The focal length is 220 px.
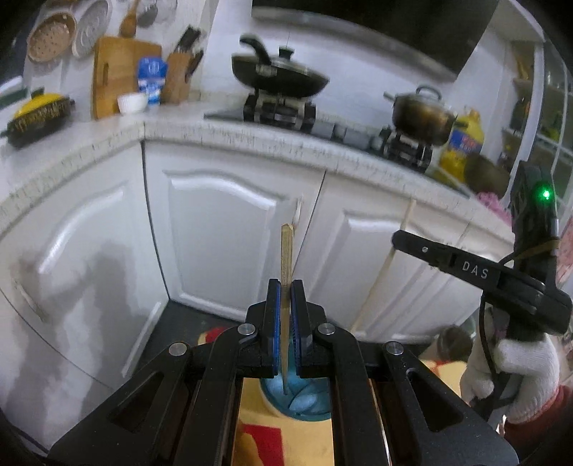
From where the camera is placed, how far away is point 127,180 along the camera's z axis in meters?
0.43

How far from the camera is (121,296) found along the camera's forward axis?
0.47 meters

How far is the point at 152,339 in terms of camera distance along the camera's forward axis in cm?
68.3

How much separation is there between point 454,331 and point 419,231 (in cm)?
67.3

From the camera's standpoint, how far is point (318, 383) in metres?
0.22

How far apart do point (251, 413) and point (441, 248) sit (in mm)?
312

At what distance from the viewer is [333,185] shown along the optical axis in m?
0.46

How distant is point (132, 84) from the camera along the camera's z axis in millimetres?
490

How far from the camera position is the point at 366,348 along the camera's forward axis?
69 mm

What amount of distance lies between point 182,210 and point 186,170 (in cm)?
12.0

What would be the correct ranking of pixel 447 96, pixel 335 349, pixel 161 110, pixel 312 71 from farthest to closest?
1. pixel 447 96
2. pixel 161 110
3. pixel 312 71
4. pixel 335 349

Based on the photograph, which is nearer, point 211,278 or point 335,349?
point 335,349

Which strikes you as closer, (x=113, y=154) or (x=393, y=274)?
(x=113, y=154)

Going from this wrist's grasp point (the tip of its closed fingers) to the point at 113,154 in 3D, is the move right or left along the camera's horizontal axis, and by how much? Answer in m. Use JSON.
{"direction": "left", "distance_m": 0.360}

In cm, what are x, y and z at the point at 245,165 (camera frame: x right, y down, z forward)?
(-8.1, -14.8, 45.5)

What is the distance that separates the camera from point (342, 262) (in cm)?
58.8

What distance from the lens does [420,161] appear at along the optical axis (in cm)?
64.0

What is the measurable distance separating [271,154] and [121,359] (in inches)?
28.85

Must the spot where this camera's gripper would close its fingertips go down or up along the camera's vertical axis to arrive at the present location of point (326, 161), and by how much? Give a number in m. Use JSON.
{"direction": "up", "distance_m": 0.176}

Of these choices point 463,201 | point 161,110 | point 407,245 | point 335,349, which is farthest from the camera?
point 161,110

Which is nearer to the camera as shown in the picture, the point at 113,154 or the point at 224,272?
the point at 113,154

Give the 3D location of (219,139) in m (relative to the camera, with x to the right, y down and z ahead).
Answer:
(-0.129, -0.192, 0.404)

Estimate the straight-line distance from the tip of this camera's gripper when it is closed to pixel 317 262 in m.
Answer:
0.48

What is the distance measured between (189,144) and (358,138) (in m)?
0.44

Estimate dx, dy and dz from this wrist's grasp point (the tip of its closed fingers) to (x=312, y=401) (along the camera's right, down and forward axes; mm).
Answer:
(32, 150, 62)

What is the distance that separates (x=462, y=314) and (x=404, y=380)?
1.06m

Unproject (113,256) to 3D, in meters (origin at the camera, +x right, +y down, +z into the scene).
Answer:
(-0.421, 0.053, 0.426)
